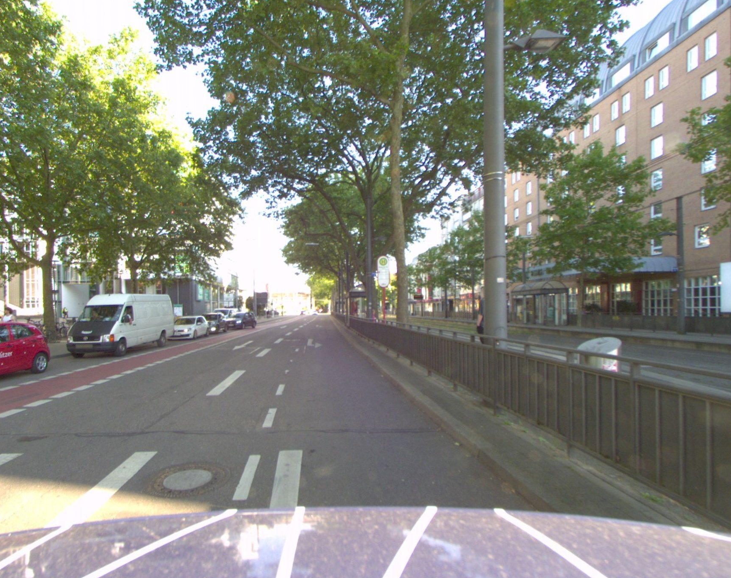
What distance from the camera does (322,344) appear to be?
18411 millimetres

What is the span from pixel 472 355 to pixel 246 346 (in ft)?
46.6

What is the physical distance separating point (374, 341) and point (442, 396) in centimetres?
781

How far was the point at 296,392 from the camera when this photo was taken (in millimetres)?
7649

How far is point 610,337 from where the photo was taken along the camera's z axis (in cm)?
2005

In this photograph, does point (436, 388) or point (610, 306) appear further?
point (610, 306)

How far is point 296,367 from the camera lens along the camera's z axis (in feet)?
36.3

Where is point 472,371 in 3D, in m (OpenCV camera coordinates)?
(1.45, 1.19, 5.78)

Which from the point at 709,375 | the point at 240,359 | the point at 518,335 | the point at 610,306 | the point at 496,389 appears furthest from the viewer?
the point at 610,306

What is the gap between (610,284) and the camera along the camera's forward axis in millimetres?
43571

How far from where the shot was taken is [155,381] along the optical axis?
8758mm

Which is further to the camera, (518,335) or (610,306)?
(610,306)

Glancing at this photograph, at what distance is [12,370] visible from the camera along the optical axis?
8.23 metres

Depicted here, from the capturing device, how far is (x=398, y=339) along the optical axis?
34.6 feet

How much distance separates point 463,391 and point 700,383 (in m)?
6.91

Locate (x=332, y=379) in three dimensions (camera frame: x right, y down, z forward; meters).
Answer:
(-0.85, 2.17, 9.16)

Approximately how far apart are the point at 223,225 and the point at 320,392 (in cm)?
3105

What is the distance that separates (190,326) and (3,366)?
14448 mm

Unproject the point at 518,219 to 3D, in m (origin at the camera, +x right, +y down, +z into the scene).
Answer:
(21.12, -9.79, 61.53)

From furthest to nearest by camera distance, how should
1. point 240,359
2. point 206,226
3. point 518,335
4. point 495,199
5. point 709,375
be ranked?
point 206,226
point 518,335
point 240,359
point 709,375
point 495,199

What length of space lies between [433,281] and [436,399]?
2050 inches

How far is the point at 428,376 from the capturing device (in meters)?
7.90

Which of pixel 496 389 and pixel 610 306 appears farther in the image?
pixel 610 306
